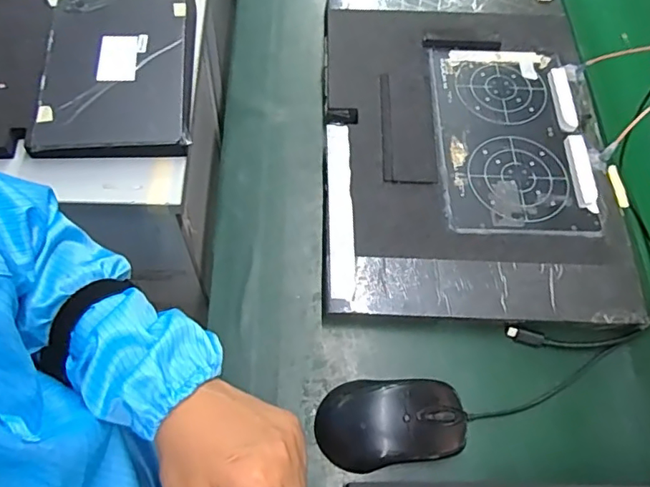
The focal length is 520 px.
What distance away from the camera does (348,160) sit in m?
0.471

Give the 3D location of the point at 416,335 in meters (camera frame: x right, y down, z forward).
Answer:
(0.077, 0.077, 0.439)

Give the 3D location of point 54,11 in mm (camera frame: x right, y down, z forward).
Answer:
(-350, -301, 652)

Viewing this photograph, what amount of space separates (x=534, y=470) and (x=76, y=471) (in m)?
0.316

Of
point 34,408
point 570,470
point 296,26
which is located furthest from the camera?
point 296,26

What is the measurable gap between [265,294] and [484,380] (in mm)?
193

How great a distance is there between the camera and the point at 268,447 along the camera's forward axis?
33.4 centimetres

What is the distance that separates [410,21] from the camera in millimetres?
550

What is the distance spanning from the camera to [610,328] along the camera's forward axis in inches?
17.08

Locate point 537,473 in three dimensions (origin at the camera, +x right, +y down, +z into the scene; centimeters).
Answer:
(15.7, 17.0, 39.2)

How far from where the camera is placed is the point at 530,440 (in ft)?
1.330

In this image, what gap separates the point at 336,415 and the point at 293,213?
179 mm

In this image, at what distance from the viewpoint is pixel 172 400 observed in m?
0.350

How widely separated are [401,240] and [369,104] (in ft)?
0.474

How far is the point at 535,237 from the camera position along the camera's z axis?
0.446 metres

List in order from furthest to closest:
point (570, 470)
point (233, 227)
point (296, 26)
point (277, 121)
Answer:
point (296, 26)
point (277, 121)
point (233, 227)
point (570, 470)

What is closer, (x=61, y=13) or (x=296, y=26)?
(x=296, y=26)

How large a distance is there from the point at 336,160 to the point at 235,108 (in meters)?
0.126

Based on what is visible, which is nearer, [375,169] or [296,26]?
[375,169]

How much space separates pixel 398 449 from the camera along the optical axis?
0.379m

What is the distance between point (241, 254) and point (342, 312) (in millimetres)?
105

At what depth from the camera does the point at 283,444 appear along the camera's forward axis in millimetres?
342

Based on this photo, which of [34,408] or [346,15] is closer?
[34,408]
